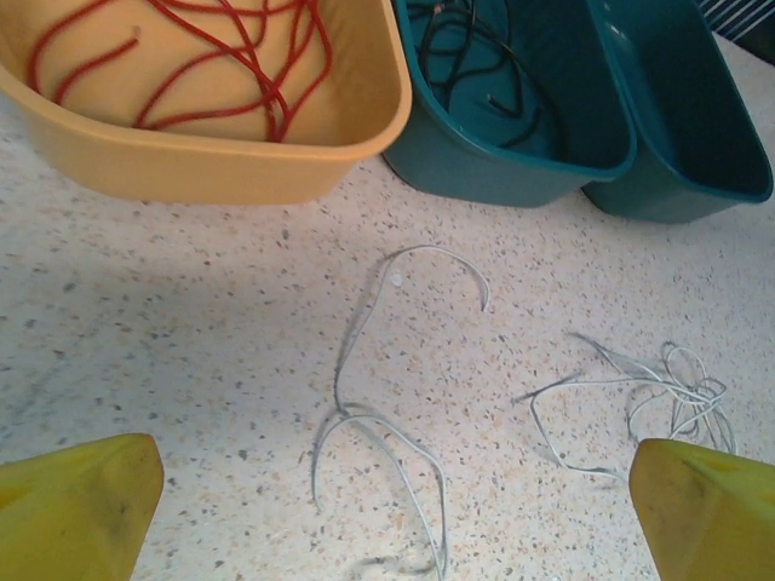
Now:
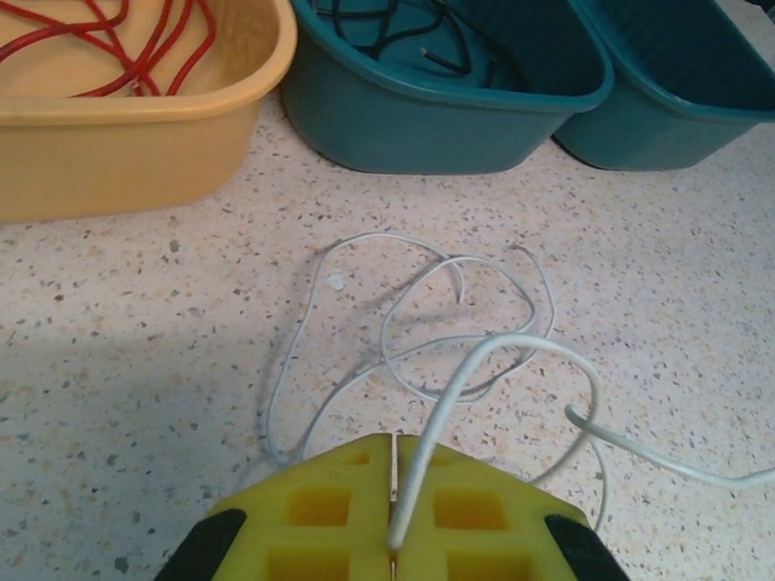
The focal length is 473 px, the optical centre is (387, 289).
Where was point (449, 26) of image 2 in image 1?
[510, 68]
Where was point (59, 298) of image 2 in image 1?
[207, 263]
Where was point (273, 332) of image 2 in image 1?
[349, 311]
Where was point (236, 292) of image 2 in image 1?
[326, 277]
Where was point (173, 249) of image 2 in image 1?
[285, 237]
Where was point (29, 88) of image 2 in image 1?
[193, 93]
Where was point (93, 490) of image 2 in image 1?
[227, 403]
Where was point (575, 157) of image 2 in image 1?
[593, 202]
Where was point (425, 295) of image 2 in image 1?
[459, 300]
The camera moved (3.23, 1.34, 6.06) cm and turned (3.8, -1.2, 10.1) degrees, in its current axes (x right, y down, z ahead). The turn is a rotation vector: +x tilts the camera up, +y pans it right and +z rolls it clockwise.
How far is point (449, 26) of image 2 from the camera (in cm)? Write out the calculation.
In image 1: (510, 68)
Lens distortion: small
Corrected for the turn = (510, 68) rotated by (-3.8, 1.2, -10.1) degrees = (480, 86)
Shift in y = 86 − 26 = 60 px
Pixels from centre = 86 − 289 = -203 px
Depth = (focal length × move down − pixels from centre × move ahead) / shift = (473 × 1.34 − (-203) × 6.06) / 60 = (633.82 − (-1230.18)) / 60 = 1864 / 60 = 31.1 cm
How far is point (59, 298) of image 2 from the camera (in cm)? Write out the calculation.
In image 1: (207, 263)
Lens distortion: small
Corrected for the turn = (207, 263) rotated by (-3.8, 1.2, -10.1) degrees = (219, 325)
Shift in x = 219 − 59 = 160 px
Pixels from centre = 219 − 387 = -168 px
Depth = (focal length × move right − pixels from centre × move ahead) / shift = (473 × 3.23 − (-168) × 6.06) / 160 = (1527.79 − (-1018.08)) / 160 = 2545.87 / 160 = 15.9 cm
